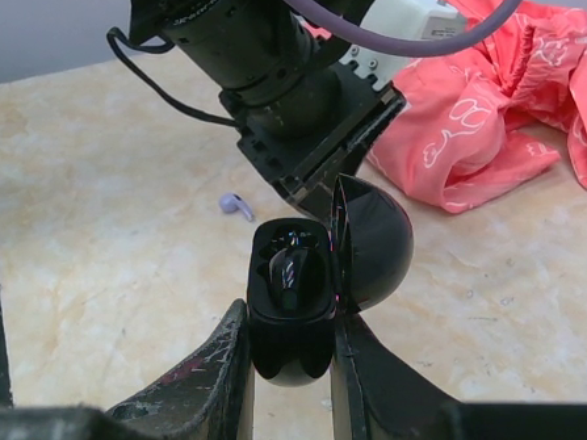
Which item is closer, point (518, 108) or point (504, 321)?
point (504, 321)

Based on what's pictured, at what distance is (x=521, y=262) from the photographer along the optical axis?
1.222 ft

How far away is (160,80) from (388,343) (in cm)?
41.4

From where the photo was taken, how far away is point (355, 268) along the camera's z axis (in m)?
0.106

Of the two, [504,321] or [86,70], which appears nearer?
[504,321]

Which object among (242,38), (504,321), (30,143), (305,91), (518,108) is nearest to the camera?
(242,38)

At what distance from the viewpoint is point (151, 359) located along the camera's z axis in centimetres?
32.1

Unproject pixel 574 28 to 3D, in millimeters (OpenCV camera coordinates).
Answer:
(232, -158, 418)

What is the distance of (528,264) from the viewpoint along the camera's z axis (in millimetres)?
371

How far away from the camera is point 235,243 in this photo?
0.395 metres

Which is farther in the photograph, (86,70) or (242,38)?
(86,70)

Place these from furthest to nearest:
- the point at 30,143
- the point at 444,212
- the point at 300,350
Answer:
1. the point at 30,143
2. the point at 444,212
3. the point at 300,350

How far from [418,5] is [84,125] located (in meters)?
0.364

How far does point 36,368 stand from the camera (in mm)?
320

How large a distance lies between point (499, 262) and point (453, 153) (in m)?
0.088

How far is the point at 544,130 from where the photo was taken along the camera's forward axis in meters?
0.498

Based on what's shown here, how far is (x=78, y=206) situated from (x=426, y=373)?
0.307 m

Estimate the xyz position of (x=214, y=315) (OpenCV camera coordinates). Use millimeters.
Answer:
(-53, 64, 345)

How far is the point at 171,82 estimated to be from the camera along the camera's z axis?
590 mm

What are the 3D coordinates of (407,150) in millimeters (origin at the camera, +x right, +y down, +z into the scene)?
(94, -57, 421)

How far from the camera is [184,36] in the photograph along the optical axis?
246 millimetres

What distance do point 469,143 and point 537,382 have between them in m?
0.177

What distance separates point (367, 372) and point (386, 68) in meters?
0.251
